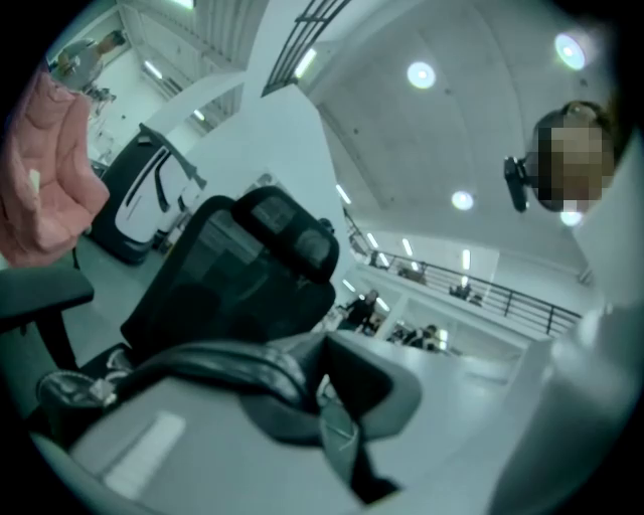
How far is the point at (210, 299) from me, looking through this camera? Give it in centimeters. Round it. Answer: 32 cm
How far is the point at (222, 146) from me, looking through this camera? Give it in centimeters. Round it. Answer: 166 cm
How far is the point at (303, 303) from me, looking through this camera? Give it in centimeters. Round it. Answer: 45 cm
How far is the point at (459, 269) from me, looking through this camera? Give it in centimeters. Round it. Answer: 508 cm
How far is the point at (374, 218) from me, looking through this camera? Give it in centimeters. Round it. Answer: 681 cm
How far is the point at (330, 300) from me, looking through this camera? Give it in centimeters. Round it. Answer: 49 cm
